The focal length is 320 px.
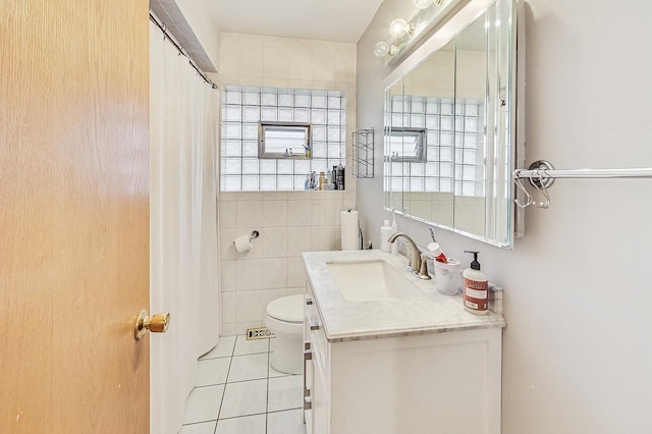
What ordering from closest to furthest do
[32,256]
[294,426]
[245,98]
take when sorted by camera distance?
[32,256], [294,426], [245,98]

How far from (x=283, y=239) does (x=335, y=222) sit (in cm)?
46

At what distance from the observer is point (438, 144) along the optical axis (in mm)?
1393

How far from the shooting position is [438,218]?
136 centimetres

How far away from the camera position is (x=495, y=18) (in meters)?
0.97

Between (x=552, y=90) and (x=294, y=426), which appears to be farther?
(x=294, y=426)

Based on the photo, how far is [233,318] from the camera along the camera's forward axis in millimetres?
2611

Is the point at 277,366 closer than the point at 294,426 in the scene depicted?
No

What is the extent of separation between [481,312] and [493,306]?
0.20 ft

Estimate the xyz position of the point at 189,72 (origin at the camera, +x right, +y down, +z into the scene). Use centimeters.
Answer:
(-79, -84, 186)

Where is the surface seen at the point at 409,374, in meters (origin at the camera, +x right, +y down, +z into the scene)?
(0.24, 0.45, 0.91)

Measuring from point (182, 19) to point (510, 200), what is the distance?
1.77 m

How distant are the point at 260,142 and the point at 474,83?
1897 mm

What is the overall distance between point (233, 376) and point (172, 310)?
76cm

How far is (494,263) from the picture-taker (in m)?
1.04

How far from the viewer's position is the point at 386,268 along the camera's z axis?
1.64 m

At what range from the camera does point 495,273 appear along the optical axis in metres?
1.03

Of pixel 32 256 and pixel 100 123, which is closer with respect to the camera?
pixel 32 256

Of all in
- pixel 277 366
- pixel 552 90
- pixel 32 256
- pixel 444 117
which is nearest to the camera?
pixel 32 256

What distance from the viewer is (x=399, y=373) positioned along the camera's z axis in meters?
0.91

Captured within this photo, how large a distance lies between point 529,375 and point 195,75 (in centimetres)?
217

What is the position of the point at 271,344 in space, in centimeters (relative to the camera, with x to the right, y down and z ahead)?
(-42, 99, 246)

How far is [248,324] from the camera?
2.64m
